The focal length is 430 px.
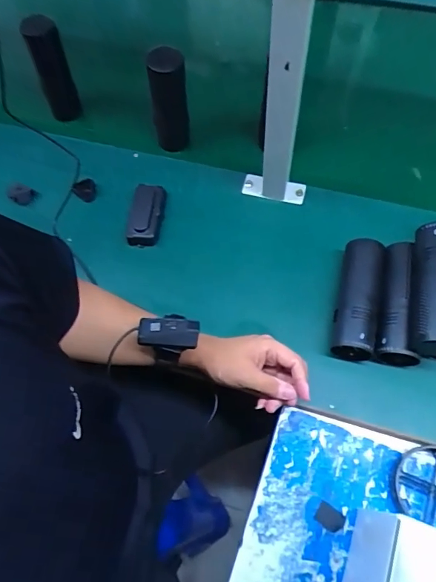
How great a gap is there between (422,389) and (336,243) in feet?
0.777

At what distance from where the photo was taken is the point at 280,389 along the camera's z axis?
0.512 metres

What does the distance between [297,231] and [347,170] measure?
0.847 ft

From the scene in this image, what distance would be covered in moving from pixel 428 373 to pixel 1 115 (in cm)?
72.1

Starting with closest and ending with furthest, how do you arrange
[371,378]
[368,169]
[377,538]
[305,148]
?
[377,538], [371,378], [305,148], [368,169]

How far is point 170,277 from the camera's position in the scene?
2.238 feet

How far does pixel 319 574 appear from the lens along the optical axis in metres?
0.496

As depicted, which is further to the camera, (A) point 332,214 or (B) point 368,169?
(B) point 368,169

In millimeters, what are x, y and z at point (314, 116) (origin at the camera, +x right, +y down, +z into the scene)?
(169, -307, 752)

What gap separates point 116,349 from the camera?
1.674ft

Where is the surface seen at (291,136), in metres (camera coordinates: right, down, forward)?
(0.102, -0.213, 0.591)

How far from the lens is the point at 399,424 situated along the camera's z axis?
54.7cm

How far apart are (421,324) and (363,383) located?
12.1 centimetres

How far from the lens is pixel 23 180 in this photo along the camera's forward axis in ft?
2.328

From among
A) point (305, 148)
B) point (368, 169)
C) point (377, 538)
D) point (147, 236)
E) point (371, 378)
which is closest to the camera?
point (377, 538)

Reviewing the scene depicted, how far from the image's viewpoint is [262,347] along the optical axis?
51.4 cm

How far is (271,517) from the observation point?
1.711 ft

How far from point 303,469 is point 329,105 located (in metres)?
0.605

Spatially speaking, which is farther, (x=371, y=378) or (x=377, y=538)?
(x=371, y=378)

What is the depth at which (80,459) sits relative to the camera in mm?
365

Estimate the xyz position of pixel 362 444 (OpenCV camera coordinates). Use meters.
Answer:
(0.187, 0.197, 0.551)

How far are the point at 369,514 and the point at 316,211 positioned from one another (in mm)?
425
